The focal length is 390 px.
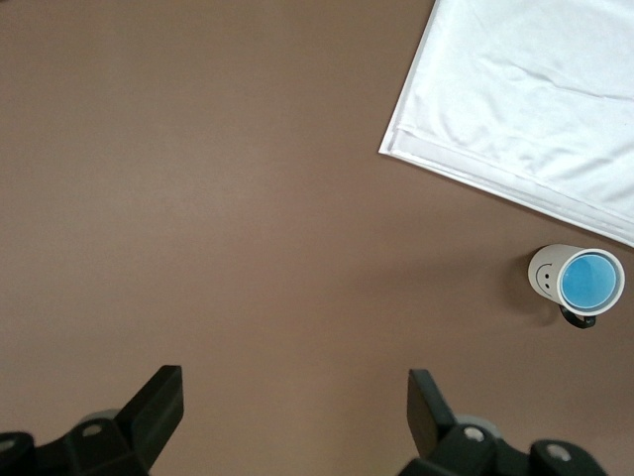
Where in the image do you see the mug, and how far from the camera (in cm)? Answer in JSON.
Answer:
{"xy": [549, 270], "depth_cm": 55.5}

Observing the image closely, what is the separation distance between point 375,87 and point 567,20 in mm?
298

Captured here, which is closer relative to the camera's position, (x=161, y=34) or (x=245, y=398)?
(x=161, y=34)

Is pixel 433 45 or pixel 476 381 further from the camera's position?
pixel 476 381

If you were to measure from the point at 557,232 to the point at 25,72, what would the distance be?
85.4cm

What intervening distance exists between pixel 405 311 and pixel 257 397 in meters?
0.281

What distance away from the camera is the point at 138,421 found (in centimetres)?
11.6

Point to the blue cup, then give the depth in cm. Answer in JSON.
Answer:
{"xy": [590, 282], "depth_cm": 54.0}

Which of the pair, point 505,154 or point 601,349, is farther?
point 601,349

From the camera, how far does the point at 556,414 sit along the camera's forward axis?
0.640 metres

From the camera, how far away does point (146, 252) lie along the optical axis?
0.604 meters

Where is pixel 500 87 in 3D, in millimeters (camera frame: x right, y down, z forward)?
(273, -234, 576)

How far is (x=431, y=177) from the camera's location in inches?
23.36

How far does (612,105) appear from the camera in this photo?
580 mm

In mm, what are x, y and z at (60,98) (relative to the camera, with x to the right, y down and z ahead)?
(-393, -218, 577)

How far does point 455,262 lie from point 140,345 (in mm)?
526

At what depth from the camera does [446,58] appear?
570 millimetres

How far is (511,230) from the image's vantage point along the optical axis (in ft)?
1.981

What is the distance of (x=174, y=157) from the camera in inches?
23.15
